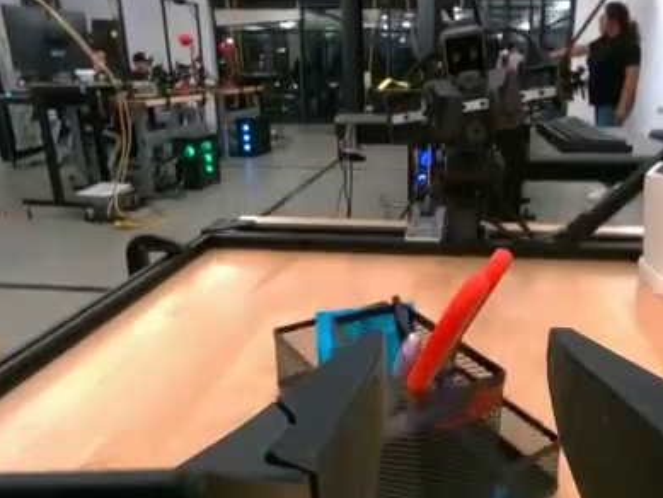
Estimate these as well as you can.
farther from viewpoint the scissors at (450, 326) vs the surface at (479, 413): The surface at (479, 413)
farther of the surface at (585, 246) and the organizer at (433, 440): The surface at (585, 246)
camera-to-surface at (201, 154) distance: 5.295 meters
